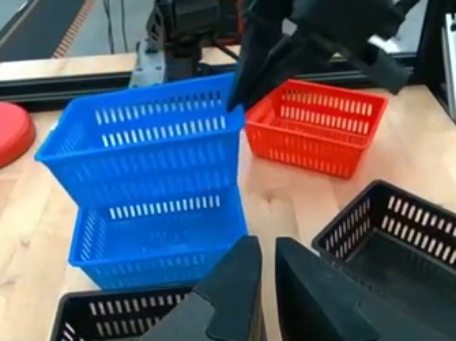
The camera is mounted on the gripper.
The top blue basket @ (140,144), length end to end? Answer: Approx. 15 centimeters.
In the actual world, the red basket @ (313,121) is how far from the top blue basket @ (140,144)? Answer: Approx. 32 centimeters.
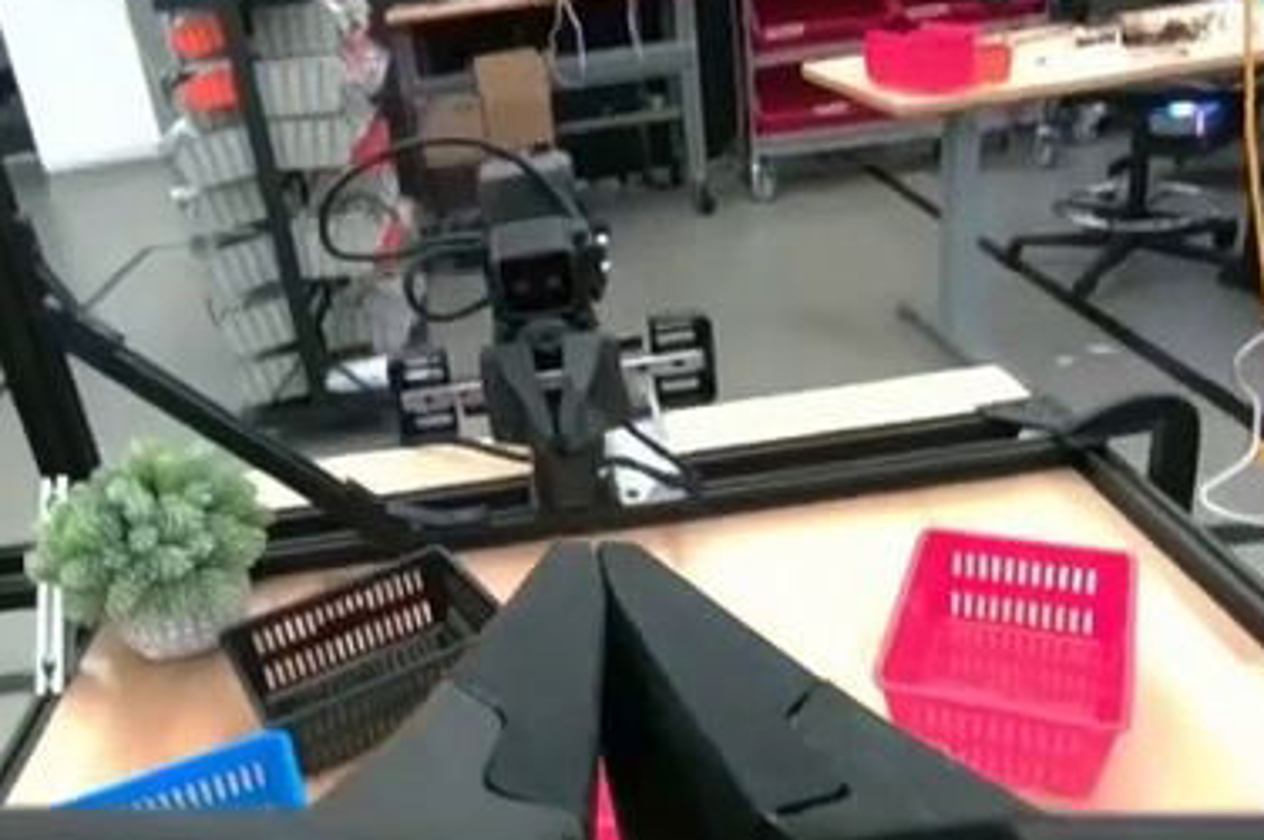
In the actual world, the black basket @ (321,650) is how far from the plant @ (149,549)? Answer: Approx. 12 centimeters.
